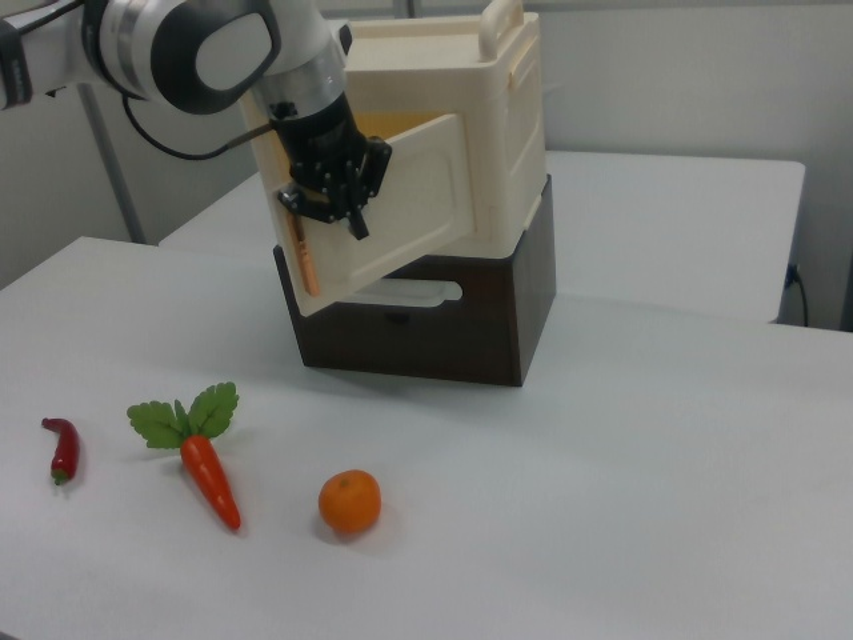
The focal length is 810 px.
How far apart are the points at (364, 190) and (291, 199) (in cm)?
8.4
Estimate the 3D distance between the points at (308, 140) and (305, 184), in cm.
6.1
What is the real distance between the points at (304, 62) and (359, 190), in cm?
16.6
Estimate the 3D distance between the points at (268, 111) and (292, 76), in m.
0.048
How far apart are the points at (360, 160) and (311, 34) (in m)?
0.159
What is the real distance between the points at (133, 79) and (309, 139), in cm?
17.0
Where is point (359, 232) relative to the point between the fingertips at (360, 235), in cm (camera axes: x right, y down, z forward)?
0.0, -0.1, -1.7
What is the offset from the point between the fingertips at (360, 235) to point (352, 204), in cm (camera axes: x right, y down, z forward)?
-0.5, -2.8, -3.9
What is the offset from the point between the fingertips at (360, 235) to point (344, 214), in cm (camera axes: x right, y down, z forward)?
-1.3, -1.8, -4.3
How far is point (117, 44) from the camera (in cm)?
62.8
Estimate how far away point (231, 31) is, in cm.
61.4
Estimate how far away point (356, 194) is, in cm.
83.8
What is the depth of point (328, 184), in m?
0.808
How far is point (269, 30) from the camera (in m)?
0.642
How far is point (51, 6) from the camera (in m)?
0.657
